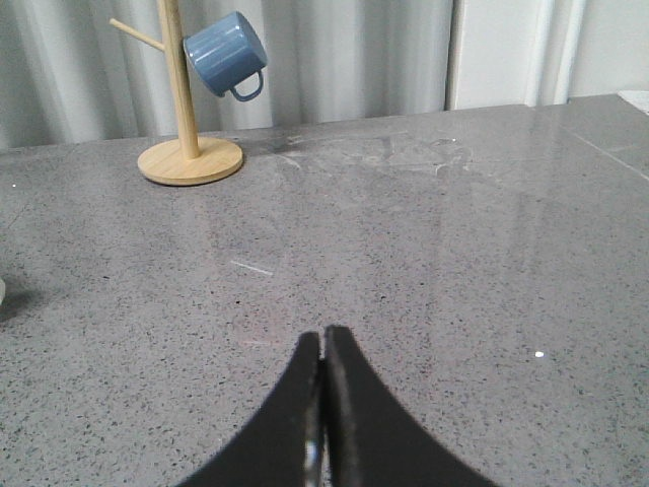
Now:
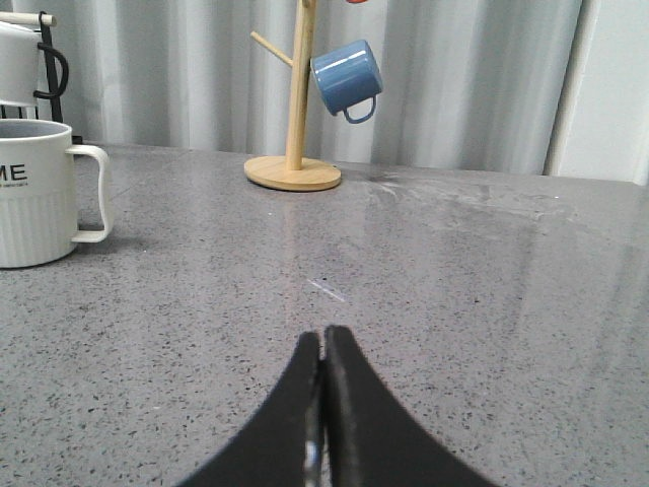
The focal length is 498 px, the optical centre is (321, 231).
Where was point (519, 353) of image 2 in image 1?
[422, 353]
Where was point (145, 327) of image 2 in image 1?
[62, 411]
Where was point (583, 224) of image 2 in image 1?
[478, 172]
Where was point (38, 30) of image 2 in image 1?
out of view
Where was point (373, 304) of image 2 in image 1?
[287, 325]
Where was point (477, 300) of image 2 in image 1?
[383, 296]
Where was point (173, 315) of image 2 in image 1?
[89, 388]
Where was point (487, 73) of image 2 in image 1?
[373, 15]
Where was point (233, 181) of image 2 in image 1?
[130, 182]
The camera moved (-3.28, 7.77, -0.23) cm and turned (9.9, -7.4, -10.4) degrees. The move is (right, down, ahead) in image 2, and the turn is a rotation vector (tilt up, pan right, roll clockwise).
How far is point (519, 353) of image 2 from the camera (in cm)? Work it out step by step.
Same point in image 1: (422, 353)
Lens distortion: small
With the camera's turn undone = (422, 353) rotated by (-9.9, 7.4, 10.4) degrees = (465, 480)
Shift in y = 480 - 353 = 127 px
Pixels from centre = 480 - 231 = 249 px
Depth = (focal length * move down - pixels from centre * move ahead) / shift = (498 * 7.77 - 249 * (-0.23)) / 127 = (3869.46 - (-57.27)) / 127 = 3926.73 / 127 = 30.9 cm
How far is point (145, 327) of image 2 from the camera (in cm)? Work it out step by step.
Same point in image 1: (62, 411)
Lens distortion: small
With the camera's turn undone = (62, 411) rotated by (-9.9, 7.4, 10.4) degrees = (88, 454)
Shift in y = 454 - 327 = 127 px
Pixels from centre = 454 - 231 = 223 px
Depth = (focal length * move down - pixels from centre * move ahead) / shift = (498 * 7.77 - 223 * (-0.23)) / 127 = (3869.46 - (-51.29)) / 127 = 3920.75 / 127 = 30.9 cm
